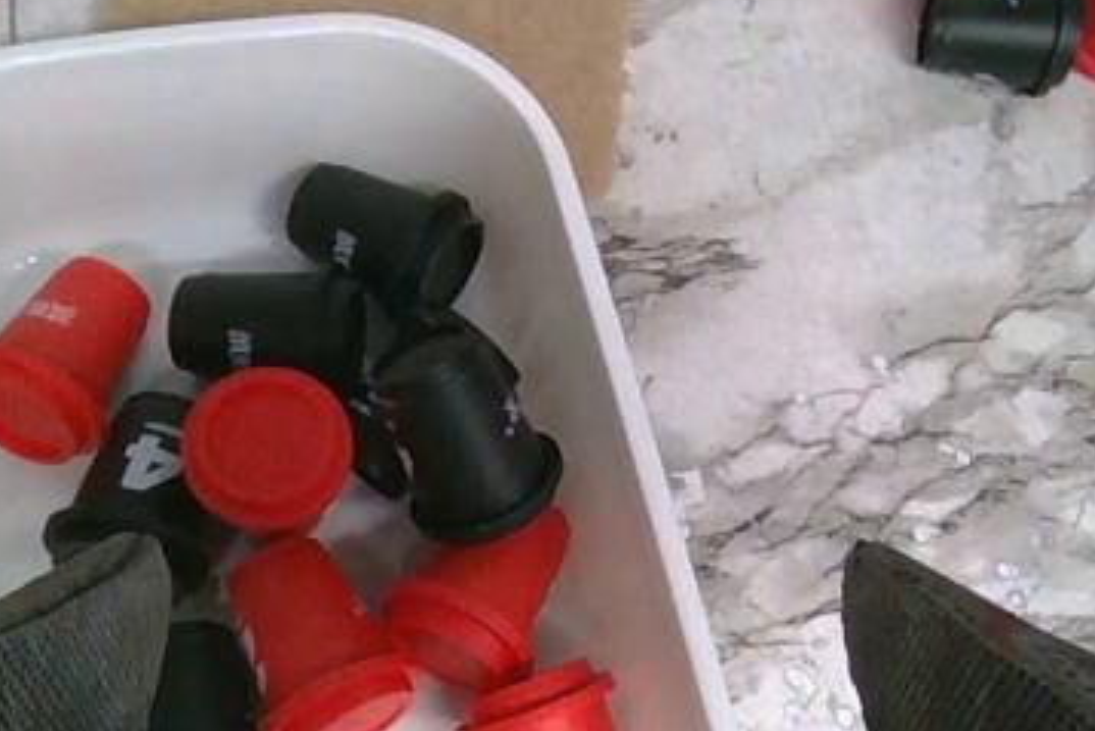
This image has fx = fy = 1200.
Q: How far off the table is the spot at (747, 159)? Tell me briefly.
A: It's 0 mm up.
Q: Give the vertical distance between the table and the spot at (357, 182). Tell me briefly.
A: It's 29 mm up.
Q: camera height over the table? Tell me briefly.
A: The camera is at 287 mm.
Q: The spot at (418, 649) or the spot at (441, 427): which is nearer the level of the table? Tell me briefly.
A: It's the spot at (418, 649).
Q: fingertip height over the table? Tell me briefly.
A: I'd estimate 142 mm.
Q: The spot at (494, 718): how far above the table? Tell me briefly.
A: It's 30 mm up.
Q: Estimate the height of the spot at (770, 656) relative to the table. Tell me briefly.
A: It's 0 mm up.
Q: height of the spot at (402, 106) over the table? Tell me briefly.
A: Its height is 46 mm.
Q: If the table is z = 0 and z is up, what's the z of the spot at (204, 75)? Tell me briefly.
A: It's 54 mm up.
